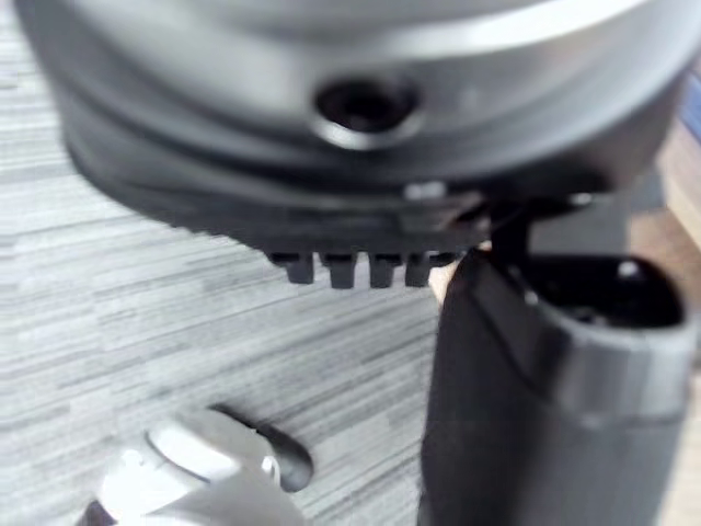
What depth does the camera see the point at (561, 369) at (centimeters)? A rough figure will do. 5 cm
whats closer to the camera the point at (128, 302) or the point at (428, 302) The point at (128, 302)
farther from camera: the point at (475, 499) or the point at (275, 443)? The point at (275, 443)
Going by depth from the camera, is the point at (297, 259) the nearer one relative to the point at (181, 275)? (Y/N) Y
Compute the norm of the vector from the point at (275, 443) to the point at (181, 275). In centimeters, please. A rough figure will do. 28 cm
